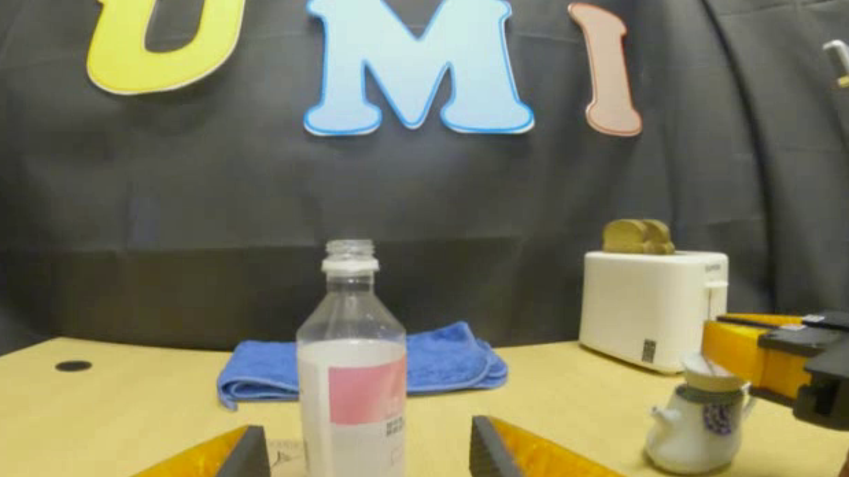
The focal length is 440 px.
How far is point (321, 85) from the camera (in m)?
0.671
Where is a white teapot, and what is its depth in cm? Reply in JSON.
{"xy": [696, 431], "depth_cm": 22.1}
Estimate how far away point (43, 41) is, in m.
0.639
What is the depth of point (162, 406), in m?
0.435
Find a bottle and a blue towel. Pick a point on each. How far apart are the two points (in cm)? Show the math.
Bottle: pixel (349, 337), depth ≈ 22.2 cm
Blue towel: pixel (451, 362), depth ≈ 52.7 cm
Difference across the image ≈ 17.2 cm
Depth difference = 52.7 − 22.2 = 30.5 cm
Total distance = √(difference across the image² + depth difference²) = √(17.2² + 30.5²) = 35.0 cm
